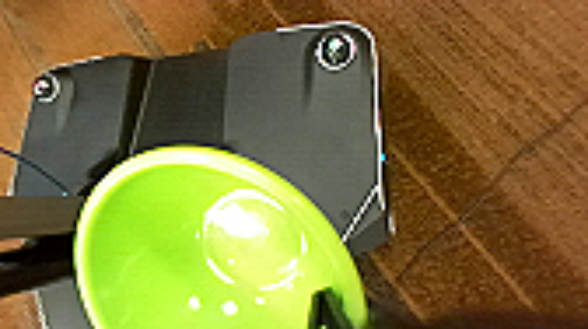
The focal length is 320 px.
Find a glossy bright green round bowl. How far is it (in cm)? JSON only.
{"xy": [211, 250], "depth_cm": 16.6}
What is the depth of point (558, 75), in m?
0.632
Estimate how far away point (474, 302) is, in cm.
63.1
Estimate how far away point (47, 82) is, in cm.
58.9
